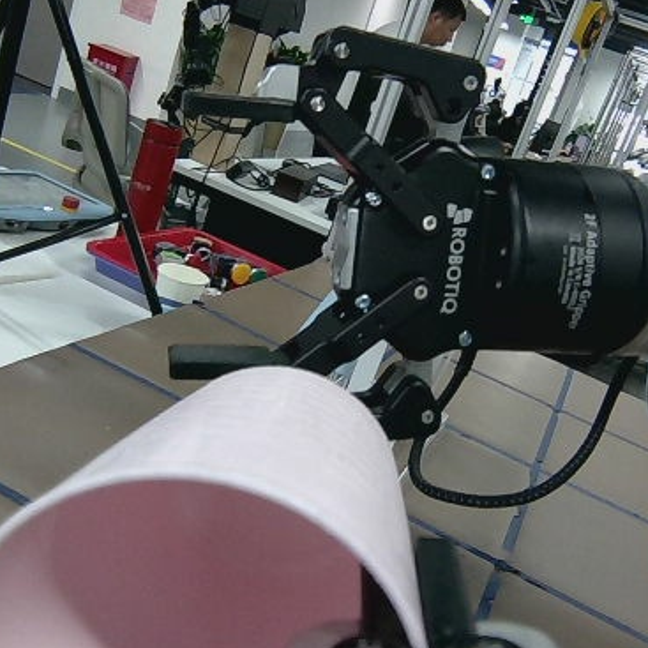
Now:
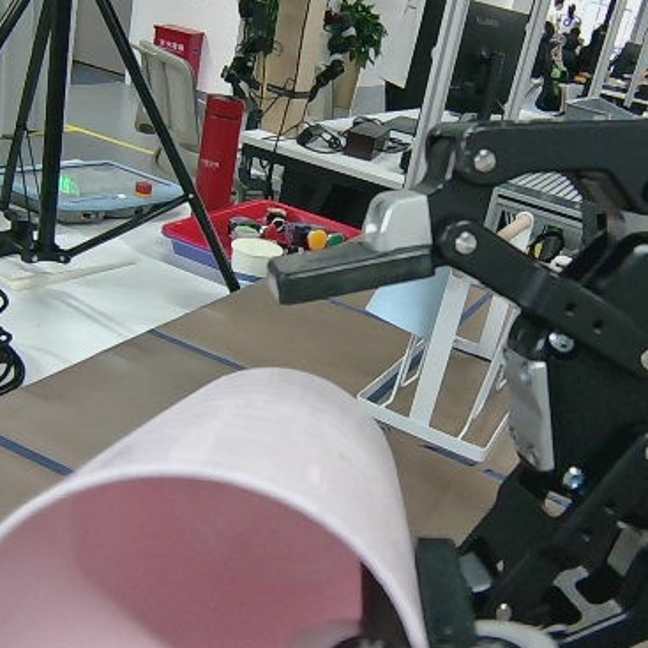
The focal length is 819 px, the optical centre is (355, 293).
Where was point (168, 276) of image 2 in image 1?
[88, 293]
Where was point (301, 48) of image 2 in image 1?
[240, 85]
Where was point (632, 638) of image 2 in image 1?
moved
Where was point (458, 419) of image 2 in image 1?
hidden
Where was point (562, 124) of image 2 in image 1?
moved
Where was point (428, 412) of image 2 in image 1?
hidden
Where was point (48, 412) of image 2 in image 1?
out of view
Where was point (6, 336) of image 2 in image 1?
out of view
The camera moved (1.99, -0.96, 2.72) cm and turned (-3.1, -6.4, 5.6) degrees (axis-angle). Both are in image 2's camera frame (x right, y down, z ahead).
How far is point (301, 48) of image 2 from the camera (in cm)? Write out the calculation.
In image 1: (240, 85)
Lens distortion: small
Without the rotation = (240, 85) rotated by (3.1, 6.4, -5.6) degrees = (309, 48)
Shift in x = 309 - 301 = 8 px, too small to triangulate
Depth by eye: about 217.0 cm
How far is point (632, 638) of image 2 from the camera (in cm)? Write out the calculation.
In image 1: it moved, so can't triangulate
Depth by eye: about 22.6 cm
